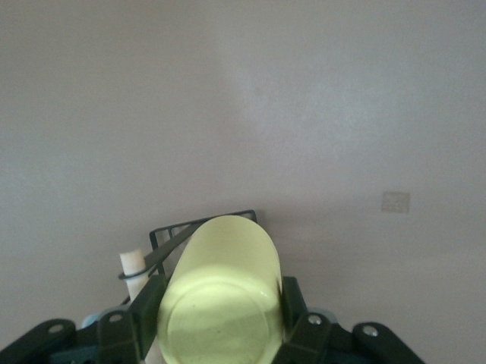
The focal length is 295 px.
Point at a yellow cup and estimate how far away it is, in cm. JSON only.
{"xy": [227, 250], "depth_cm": 14.3}
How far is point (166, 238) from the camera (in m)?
0.368
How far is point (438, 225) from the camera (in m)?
0.325
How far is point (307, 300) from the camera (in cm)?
35.0
